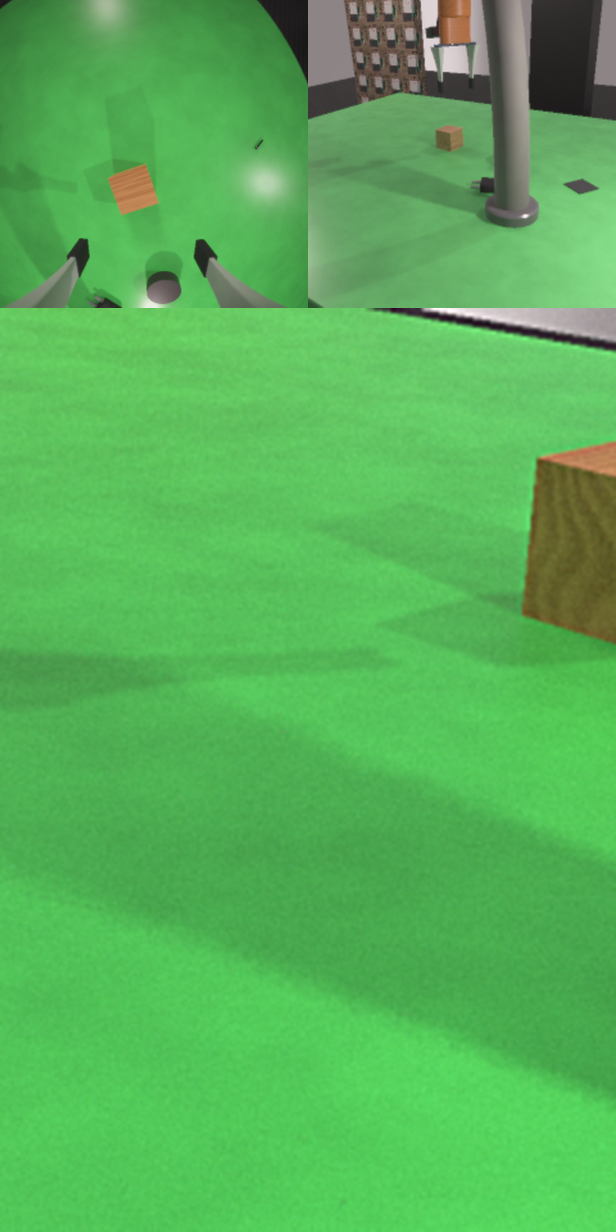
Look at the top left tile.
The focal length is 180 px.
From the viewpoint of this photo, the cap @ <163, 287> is 23 centimeters away.
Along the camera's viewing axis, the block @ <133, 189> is 21 centimeters out.
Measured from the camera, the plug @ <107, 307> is 23 centimeters away.
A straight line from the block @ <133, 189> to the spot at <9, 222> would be 26 centimeters long.
